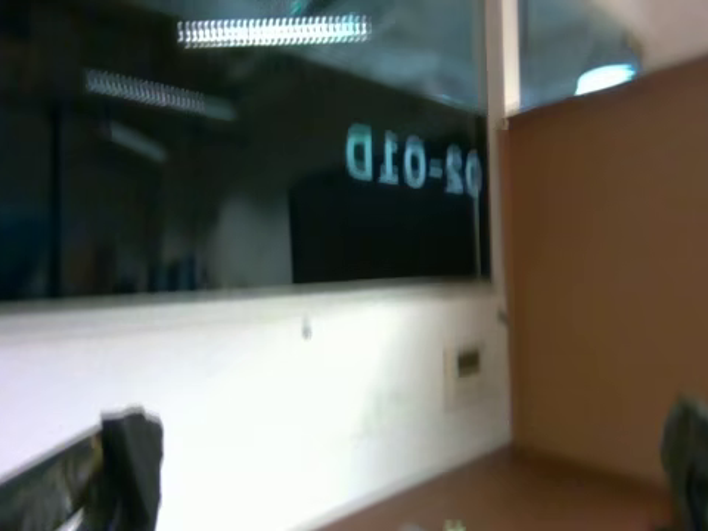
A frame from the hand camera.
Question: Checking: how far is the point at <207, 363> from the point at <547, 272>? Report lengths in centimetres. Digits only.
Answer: 76.9

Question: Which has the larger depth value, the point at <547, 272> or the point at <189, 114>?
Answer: point at <547, 272>

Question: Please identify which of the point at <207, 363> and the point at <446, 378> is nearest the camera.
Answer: point at <207, 363>

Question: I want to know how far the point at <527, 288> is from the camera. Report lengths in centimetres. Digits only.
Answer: 112.5

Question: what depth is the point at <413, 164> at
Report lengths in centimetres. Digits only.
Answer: 103.2

